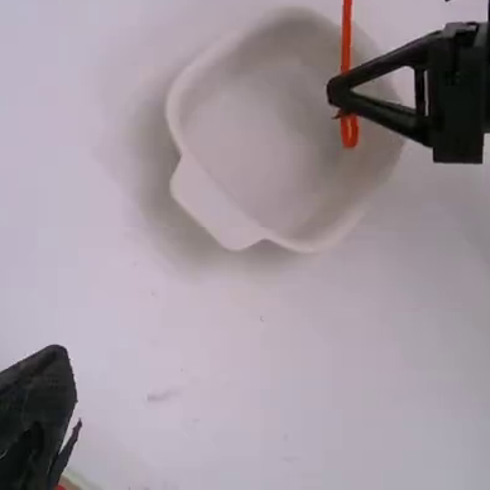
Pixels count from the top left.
Q1. What about the white dish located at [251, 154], within 0.5 metres of the jaw tips? Write 1 for yes and 0 for no.
A1. 1

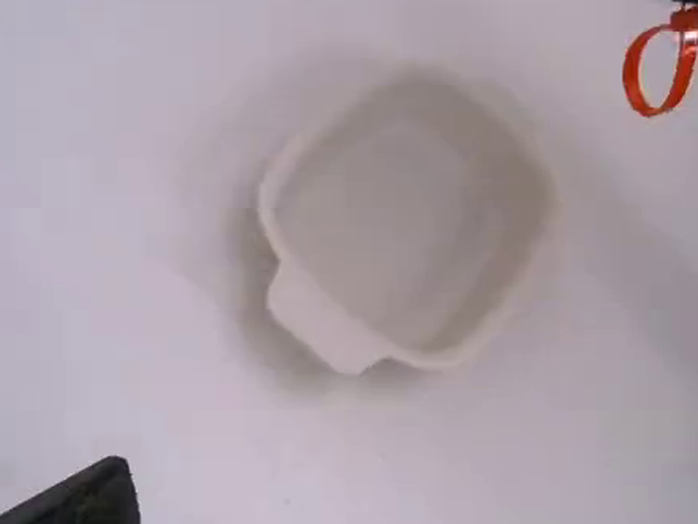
Q2. What about the bowl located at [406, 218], within 0.1 metres of the jaw tips? Write 1 for yes and 0 for no.
A2. 0

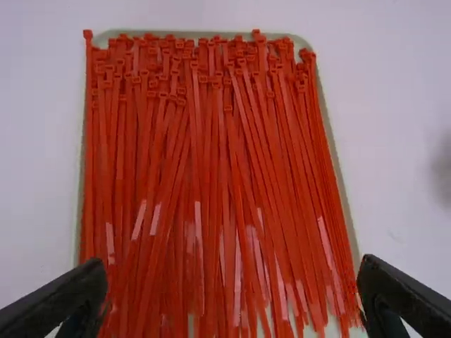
Q3. What about the tray located at [295, 36], within 0.6 metres of the jaw tips? Write 1 for yes and 0 for no.
A3. 1

